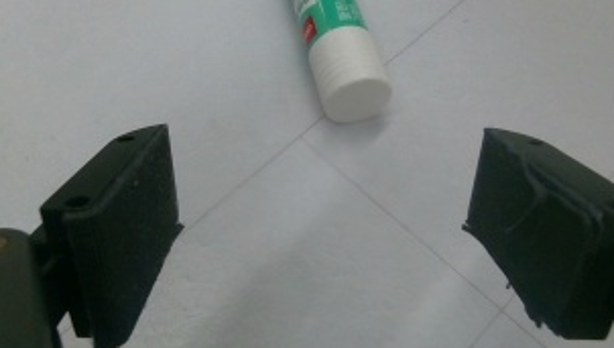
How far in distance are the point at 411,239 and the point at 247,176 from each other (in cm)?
6.3

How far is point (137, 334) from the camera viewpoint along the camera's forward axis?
13.7 cm

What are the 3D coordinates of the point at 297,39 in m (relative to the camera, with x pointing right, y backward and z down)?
(-0.004, -0.196, -0.058)

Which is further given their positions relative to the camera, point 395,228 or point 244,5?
point 244,5

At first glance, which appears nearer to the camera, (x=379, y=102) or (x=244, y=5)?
(x=379, y=102)

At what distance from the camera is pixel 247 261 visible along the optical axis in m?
0.15

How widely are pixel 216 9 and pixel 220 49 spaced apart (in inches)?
1.00

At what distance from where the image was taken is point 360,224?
154 millimetres

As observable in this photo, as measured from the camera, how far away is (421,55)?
7.47 inches

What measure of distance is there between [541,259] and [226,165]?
4.45 inches

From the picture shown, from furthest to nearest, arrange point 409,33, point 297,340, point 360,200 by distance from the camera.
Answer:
point 409,33 → point 360,200 → point 297,340

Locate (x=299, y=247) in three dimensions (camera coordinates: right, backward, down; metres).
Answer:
(-0.003, -0.150, 0.025)

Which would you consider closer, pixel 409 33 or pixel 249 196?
pixel 249 196

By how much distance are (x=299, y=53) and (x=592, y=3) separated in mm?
133

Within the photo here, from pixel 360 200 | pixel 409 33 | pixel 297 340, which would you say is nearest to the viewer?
pixel 297 340

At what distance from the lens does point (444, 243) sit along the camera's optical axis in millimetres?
150

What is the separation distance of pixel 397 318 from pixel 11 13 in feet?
0.72

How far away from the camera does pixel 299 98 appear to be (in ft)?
0.59

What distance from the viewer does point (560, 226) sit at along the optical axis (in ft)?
0.26

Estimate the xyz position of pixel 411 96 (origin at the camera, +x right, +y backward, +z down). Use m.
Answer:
(0.042, -0.180, -0.031)

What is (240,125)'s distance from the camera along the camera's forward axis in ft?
0.57

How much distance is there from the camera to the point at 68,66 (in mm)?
191

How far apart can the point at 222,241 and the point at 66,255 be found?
0.261ft
